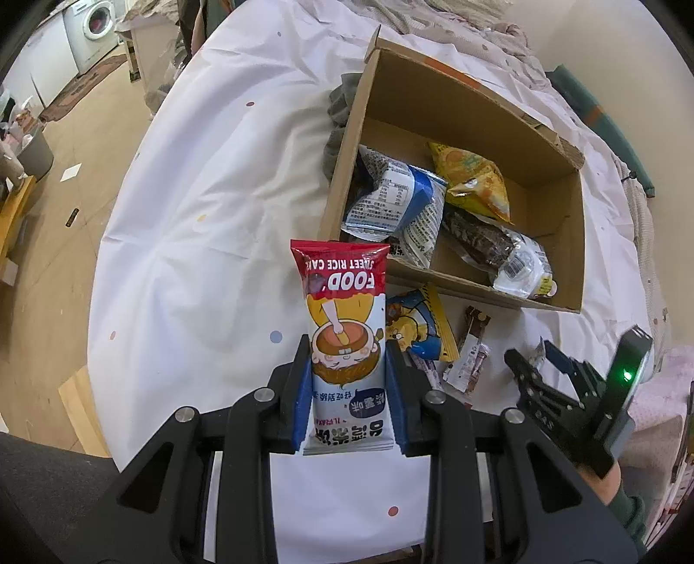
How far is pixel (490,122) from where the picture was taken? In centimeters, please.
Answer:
Roughly 21.6 centimeters from the viewpoint.
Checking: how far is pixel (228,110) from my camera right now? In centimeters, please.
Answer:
Somewhere near 25.7 centimeters.
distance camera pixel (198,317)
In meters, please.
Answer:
Pixel (198,317) sits about 0.194 meters away.
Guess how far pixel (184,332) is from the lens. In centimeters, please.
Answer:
The camera is 18.6 centimeters from pixel (184,332).
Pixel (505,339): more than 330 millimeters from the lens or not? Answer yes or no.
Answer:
No.
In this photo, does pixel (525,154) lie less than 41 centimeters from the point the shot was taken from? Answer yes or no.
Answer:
Yes.
